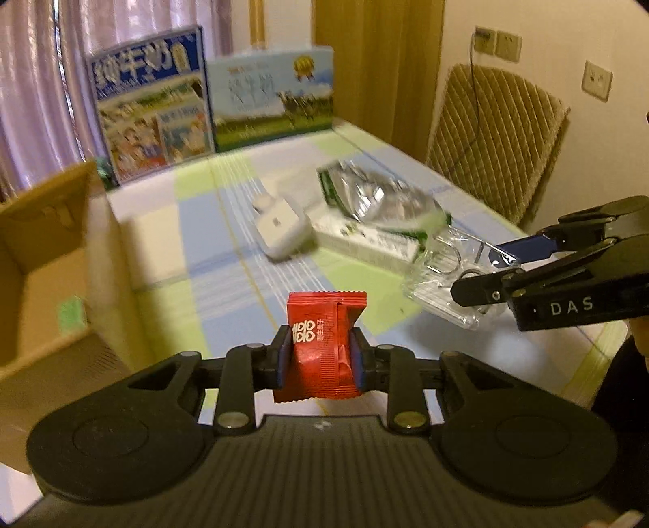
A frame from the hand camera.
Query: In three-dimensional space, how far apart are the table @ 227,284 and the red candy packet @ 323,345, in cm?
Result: Best guess: 21.7cm.
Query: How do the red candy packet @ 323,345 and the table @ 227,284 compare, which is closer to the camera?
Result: The red candy packet, by the look of it.
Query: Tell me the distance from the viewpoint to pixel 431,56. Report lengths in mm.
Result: Maybe 814mm.
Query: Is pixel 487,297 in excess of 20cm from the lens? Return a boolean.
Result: False
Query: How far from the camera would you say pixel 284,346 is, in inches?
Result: The camera is 4.7in from pixel 284,346.
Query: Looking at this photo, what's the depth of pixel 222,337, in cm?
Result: About 27.4cm from the camera.
